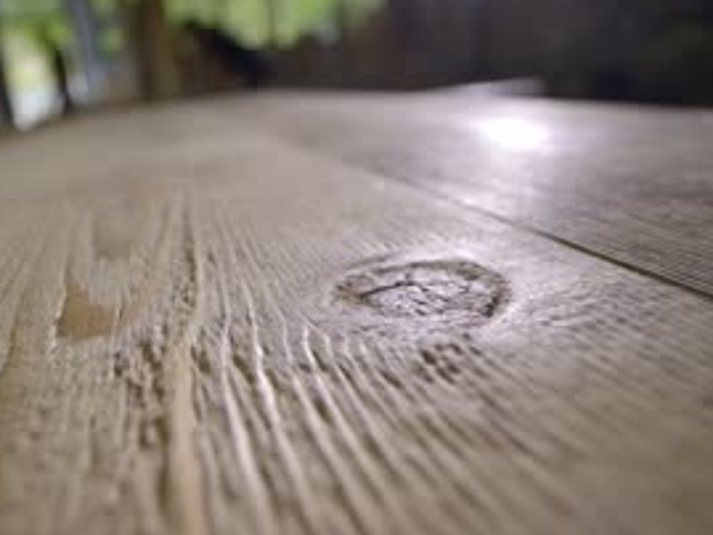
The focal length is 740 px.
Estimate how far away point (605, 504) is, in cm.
8.0
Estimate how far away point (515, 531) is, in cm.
7.9
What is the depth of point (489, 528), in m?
0.079
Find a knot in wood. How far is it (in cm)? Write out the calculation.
Location: (428, 290)
Opposite edges: (337, 290), (504, 292)
Span in pixels = sqrt((504 - 337)^2 + (292 - 290)^2) = 167 px
True span: about 3.0 cm
Depth = focal length * true span / span in pixels = 740 * 3.0 / 167 = 13.3 cm
